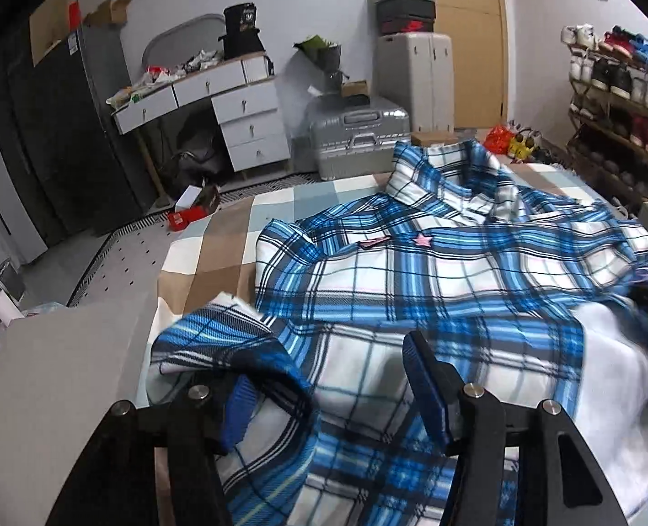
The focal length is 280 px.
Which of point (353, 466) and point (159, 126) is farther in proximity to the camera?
point (159, 126)

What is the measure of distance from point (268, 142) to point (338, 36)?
31.82 inches

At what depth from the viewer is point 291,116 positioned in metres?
1.540

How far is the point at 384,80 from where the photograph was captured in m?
1.289

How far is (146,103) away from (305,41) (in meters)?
0.864

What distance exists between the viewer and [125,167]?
1.258 meters

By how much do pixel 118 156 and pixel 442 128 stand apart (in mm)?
1775

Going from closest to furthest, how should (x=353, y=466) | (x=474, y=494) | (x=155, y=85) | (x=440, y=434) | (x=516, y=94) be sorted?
(x=474, y=494)
(x=440, y=434)
(x=353, y=466)
(x=155, y=85)
(x=516, y=94)

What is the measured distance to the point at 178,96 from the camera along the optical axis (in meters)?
1.076

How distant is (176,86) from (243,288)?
4.448ft

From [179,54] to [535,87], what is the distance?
2249mm

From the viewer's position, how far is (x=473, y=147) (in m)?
0.286

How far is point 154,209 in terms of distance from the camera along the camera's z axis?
4.806 ft

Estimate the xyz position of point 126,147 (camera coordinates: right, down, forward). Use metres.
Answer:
(-1.131, -0.667, 1.233)

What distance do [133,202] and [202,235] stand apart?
4.848 feet

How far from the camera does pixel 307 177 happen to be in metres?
1.380

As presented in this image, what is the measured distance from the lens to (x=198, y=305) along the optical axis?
0.770 feet

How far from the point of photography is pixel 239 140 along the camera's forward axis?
1292mm

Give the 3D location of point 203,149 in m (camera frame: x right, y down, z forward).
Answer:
(-0.652, -0.613, 1.341)

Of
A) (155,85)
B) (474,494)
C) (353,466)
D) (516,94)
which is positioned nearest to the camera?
(474,494)

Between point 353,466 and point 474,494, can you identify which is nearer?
point 474,494

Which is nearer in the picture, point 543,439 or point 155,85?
point 543,439

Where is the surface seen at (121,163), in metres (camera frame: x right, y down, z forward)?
(-1.136, -0.565, 1.220)
